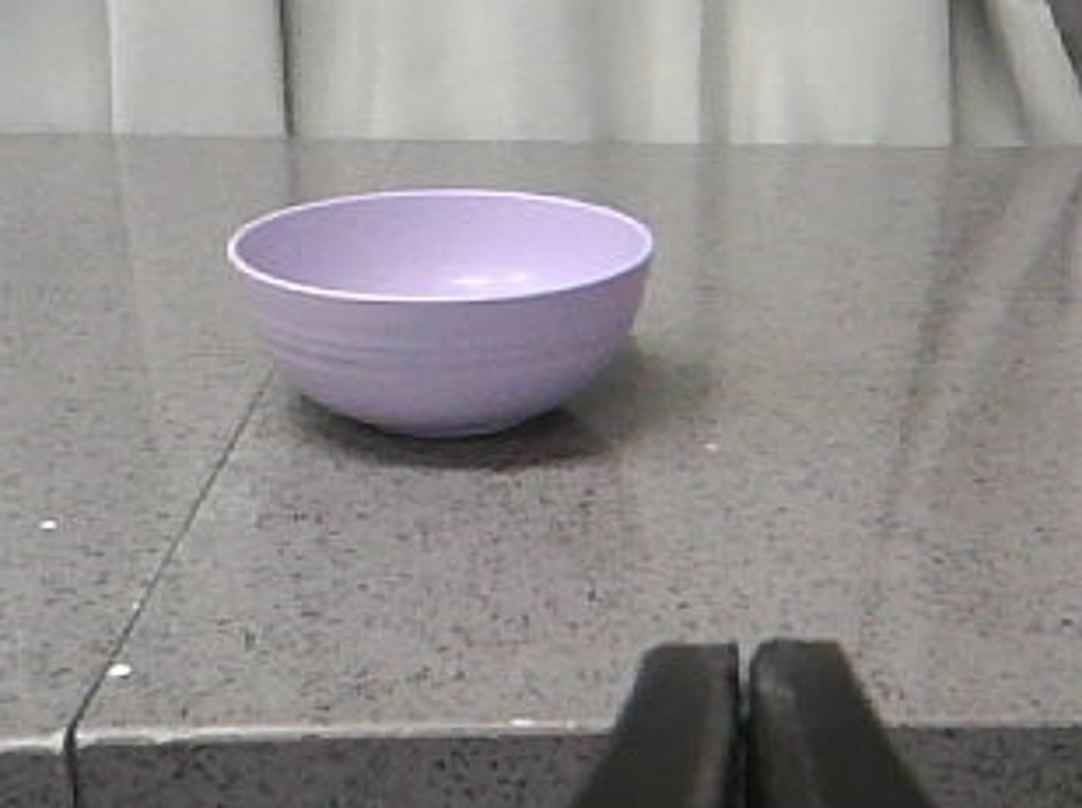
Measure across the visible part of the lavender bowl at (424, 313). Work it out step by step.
Real span ≈ 11.5 cm
Edges: (253, 313), (635, 313)
Span in pixels = 635 - 253 = 382 px
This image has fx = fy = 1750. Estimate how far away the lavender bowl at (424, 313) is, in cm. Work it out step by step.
Distance from the camera = focal length * real span / span in pixels = 1750 * 11.5 / 382 = 52.7 cm
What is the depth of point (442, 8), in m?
0.992
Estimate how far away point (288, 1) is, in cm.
98.3
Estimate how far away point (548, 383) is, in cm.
53.4
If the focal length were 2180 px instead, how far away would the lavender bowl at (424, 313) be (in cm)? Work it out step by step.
Distance from the camera = focal length * real span / span in pixels = 2180 * 11.5 / 382 = 65.6 cm
